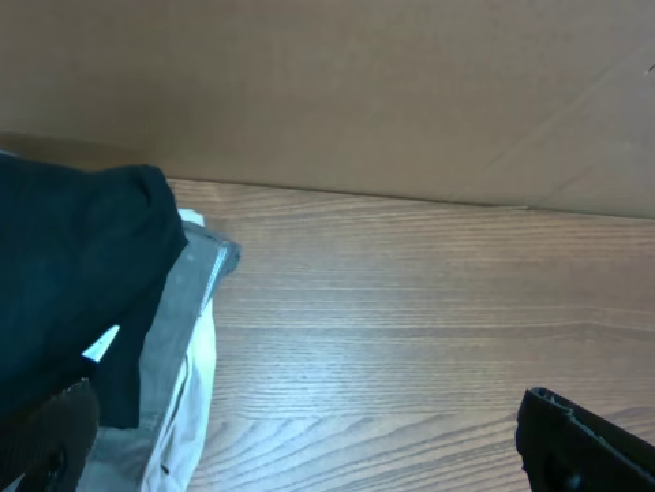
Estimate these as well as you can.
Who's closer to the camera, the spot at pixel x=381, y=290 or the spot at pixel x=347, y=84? The spot at pixel x=347, y=84, it seems.
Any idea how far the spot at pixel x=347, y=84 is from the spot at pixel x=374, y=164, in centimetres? I'd say 13.6 centimeters.
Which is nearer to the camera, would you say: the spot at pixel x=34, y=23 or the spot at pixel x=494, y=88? The spot at pixel x=34, y=23 sits closer.
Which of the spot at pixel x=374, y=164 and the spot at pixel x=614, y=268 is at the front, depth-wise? the spot at pixel x=374, y=164
